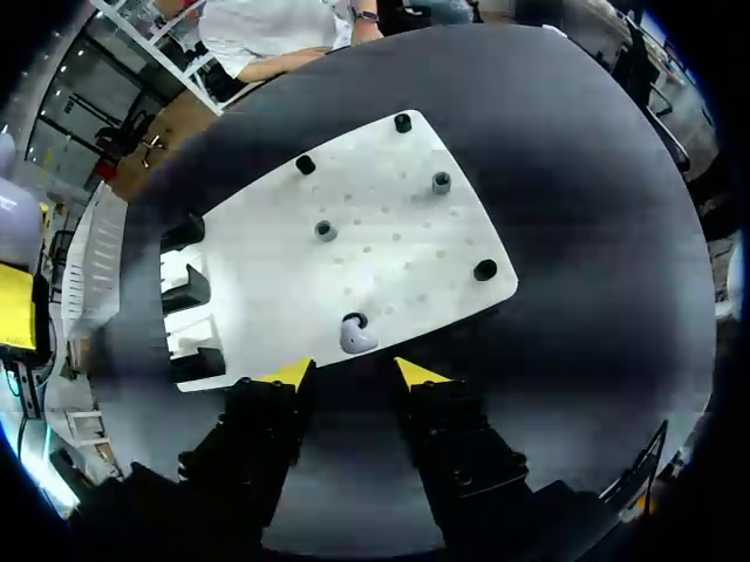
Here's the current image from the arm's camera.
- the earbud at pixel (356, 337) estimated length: 2.1 centimetres
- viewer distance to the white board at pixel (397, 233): 15.0 centimetres
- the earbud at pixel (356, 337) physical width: 1.4 centimetres
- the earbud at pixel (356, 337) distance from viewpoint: 11.6 centimetres
